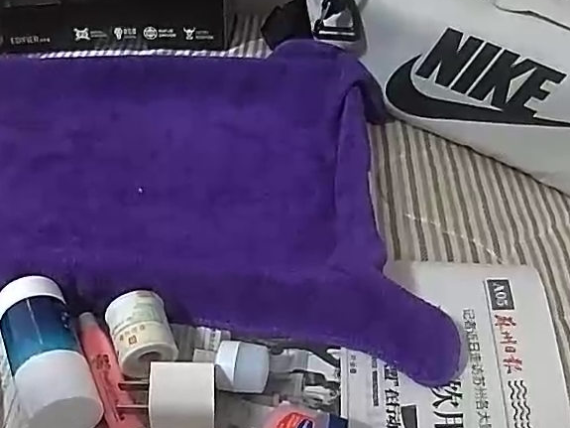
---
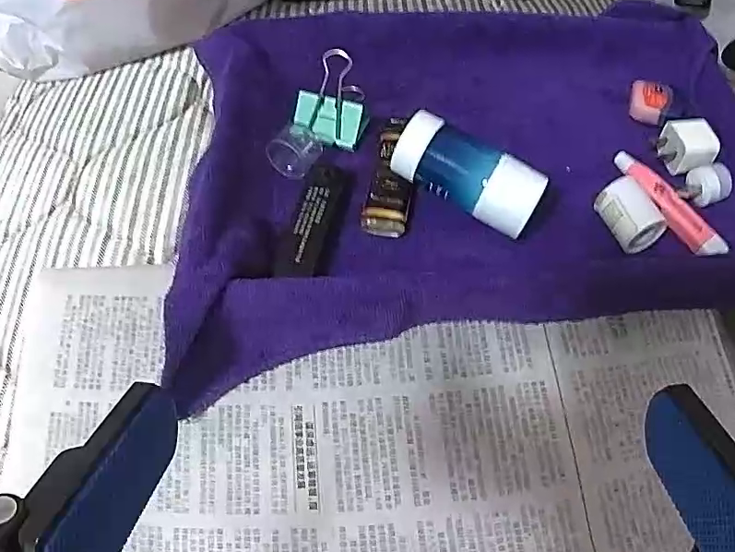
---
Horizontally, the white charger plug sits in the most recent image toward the right.
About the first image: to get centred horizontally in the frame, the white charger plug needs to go right.
